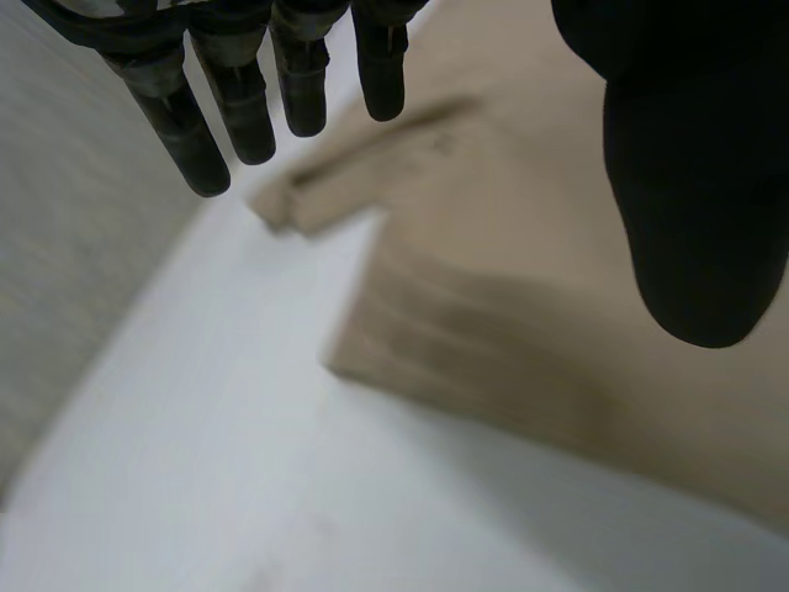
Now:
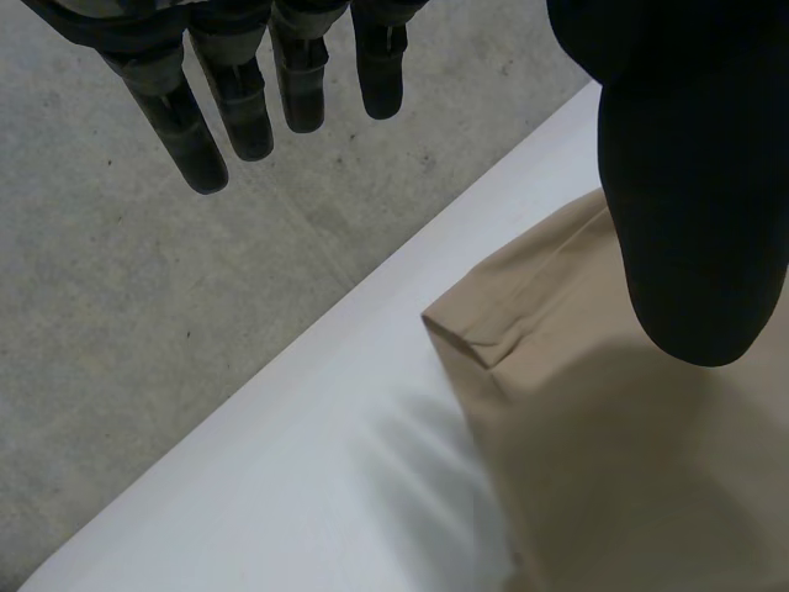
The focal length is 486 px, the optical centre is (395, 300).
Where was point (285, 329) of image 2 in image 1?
[172, 225]
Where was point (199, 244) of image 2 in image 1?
[60, 160]
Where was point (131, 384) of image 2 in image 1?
[41, 306]
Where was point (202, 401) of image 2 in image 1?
[116, 305]
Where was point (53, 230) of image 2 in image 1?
out of view
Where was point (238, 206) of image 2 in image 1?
[87, 114]
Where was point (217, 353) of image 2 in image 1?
[115, 260]
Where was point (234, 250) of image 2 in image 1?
[99, 160]
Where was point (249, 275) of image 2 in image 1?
[122, 181]
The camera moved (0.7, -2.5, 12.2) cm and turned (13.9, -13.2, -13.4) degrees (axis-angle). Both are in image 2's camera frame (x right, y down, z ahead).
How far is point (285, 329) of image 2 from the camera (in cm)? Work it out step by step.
Same point in image 1: (172, 225)
Lens distortion: small
Corrected for the turn = (172, 225) rotated by (-13.9, 13.2, 13.4) degrees = (306, 311)
Disparity in x = 306 - 285 = 21 px
Pixels from centre = 306 - 395 = -89 px
Depth = (focal length * move right - pixels from centre * move ahead) / disparity = (486 * 0.7 - (-89) * 12.2) / 21 = (340.2 - (-1085.8)) / 21 = 1426 / 21 = 67.9 cm
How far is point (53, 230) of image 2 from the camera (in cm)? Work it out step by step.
Same point in image 1: out of view, so can't triangulate
Depth by eye ≈ 56.5 cm
